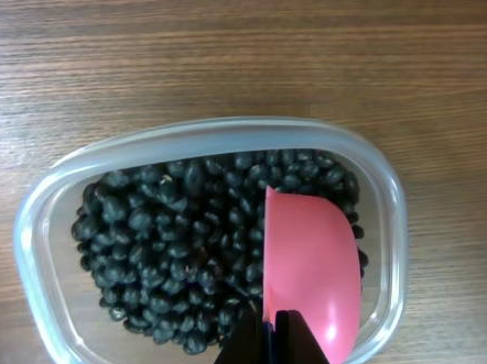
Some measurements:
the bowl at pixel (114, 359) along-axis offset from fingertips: 5 centimetres
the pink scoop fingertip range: 3 centimetres
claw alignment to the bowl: Left 7 centimetres / down 7 centimetres
